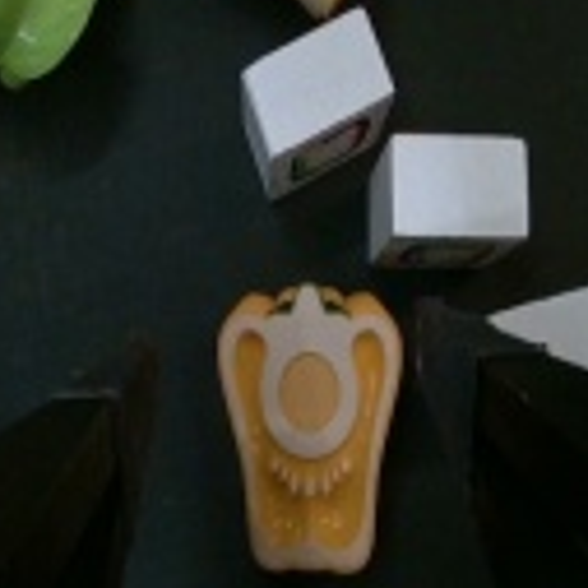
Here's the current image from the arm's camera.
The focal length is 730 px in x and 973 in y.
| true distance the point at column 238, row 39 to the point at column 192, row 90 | 1.9cm. |
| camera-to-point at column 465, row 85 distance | 23.0cm. |
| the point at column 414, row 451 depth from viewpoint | 21.4cm. |
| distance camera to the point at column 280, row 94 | 19.1cm. |
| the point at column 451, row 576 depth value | 21.1cm. |
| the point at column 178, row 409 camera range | 21.1cm. |
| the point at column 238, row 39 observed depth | 22.2cm. |
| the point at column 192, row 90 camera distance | 22.0cm. |
